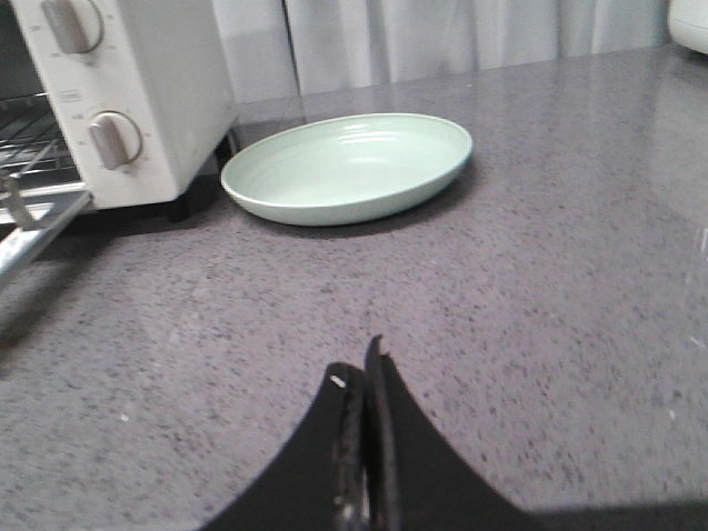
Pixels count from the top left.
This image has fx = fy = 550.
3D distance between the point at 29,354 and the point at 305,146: 28.9 cm
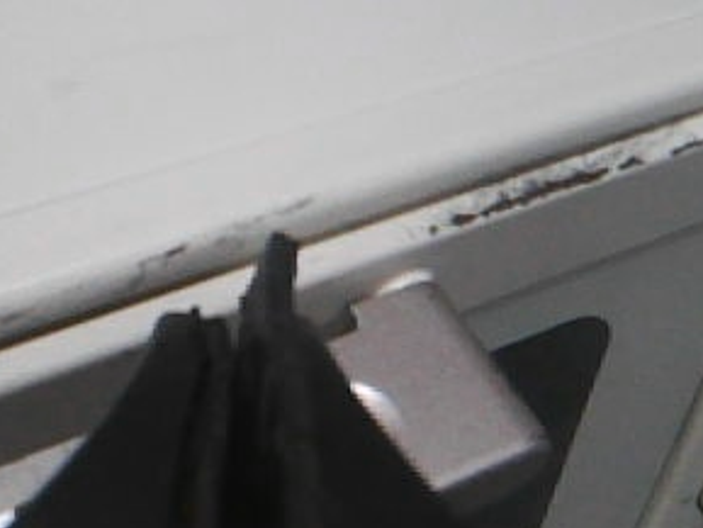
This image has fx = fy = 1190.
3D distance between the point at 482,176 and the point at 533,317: 3.8 cm
